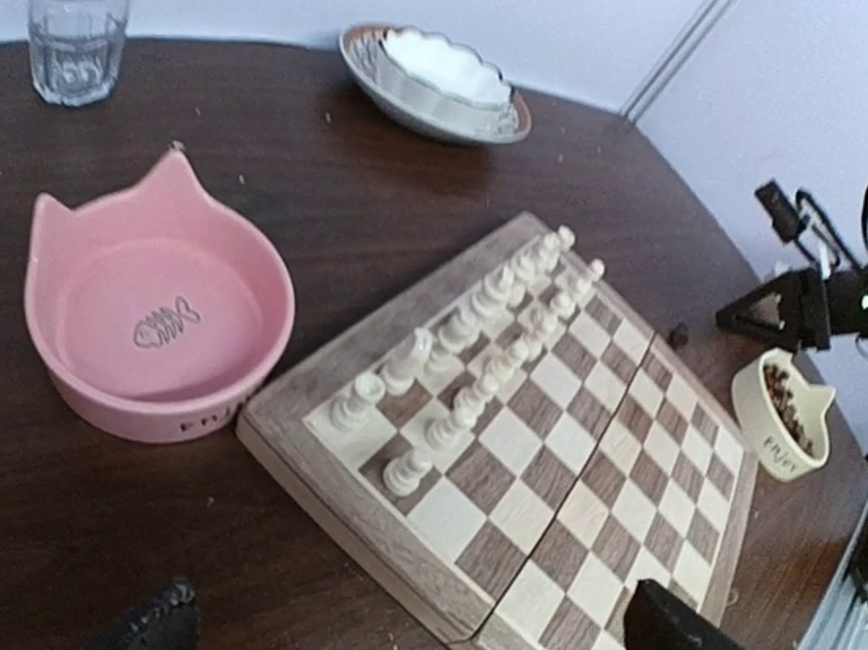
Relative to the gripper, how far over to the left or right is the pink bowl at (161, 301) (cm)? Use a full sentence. The lateral offset of the pink bowl at (161, 301) from the gripper fingertips is 12.8 cm left.
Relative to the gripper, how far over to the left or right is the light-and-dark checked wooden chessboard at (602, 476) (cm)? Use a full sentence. The lateral offset of the light-and-dark checked wooden chessboard at (602, 476) from the gripper fingertips is 10.9 cm right.
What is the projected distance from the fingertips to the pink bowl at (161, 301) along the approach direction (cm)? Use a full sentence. Along the tool axis, the pink bowl at (161, 301) sits beyond the tool tip by 17.1 cm.
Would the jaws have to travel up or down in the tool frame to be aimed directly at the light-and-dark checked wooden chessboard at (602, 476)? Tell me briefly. Move the gripper down.
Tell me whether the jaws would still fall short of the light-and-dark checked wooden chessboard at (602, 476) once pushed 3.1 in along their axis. Yes
